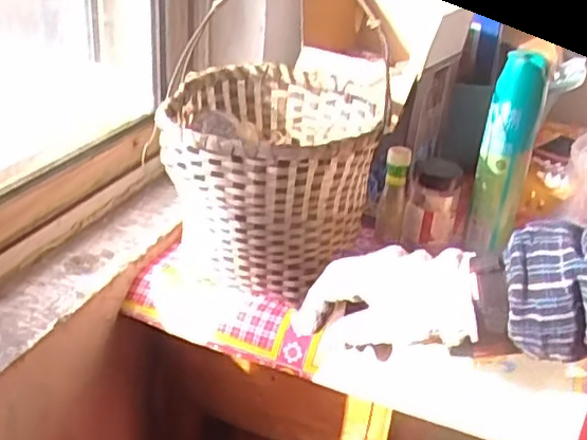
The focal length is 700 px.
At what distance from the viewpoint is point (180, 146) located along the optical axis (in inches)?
27.82

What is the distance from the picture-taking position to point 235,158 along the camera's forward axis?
693mm

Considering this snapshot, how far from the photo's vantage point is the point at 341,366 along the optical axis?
763mm

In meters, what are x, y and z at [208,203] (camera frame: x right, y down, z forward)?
(-0.090, -0.017, 0.746)

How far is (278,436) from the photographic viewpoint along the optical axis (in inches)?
37.50

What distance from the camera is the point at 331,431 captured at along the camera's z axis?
0.906 meters

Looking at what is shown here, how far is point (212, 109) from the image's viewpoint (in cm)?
88.2

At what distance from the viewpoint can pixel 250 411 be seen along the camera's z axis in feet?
3.044

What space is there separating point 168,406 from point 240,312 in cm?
28.8

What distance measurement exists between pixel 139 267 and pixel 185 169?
0.191m

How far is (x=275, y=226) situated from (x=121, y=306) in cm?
23.1

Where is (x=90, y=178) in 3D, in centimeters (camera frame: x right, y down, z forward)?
(-25.5, -5.2, 88.4)

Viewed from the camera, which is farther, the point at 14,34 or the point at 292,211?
the point at 14,34

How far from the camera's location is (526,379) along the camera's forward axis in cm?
72.6

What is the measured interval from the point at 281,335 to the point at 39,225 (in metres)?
0.311

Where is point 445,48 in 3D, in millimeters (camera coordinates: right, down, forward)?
(196, -221, 902)

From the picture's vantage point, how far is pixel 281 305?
81.8cm

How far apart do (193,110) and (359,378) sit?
0.369 m

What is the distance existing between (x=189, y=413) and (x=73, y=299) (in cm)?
35.2

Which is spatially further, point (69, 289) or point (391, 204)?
point (391, 204)

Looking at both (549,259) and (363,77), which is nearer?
(549,259)

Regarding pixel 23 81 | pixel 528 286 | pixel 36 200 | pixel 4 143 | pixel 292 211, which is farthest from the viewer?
pixel 4 143

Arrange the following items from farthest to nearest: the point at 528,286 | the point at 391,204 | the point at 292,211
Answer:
1. the point at 391,204
2. the point at 292,211
3. the point at 528,286
